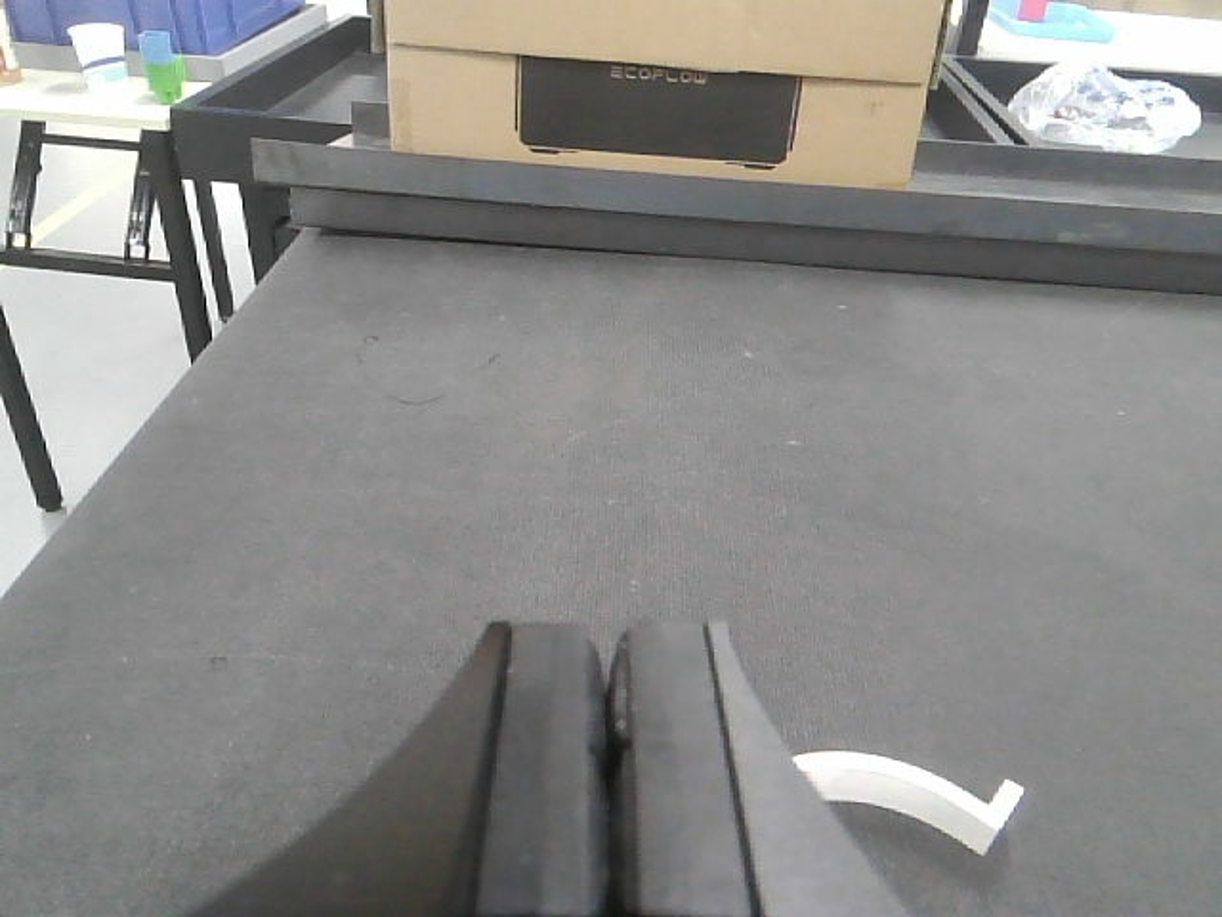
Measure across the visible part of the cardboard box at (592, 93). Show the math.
True size: about 46.6 cm
Opposite edges: (390, 93), (925, 93)
Size in the image = 925 - 390 = 535 px
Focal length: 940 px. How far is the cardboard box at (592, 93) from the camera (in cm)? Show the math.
Distance from the camera = focal length * true size / size in the image = 940 * 46.6 / 535 = 81.9 cm
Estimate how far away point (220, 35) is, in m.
1.485
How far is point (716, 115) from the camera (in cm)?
83.4
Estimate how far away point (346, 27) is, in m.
1.782
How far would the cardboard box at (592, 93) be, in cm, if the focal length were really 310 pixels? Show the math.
Distance from the camera = focal length * true size / size in the image = 310 * 46.6 / 535 = 27.0 cm
